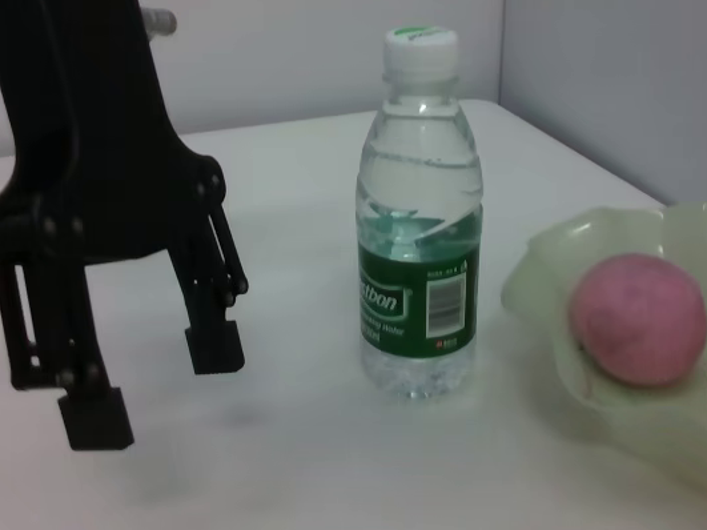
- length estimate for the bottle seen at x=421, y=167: 17.6 cm
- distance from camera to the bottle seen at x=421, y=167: 35.1 cm
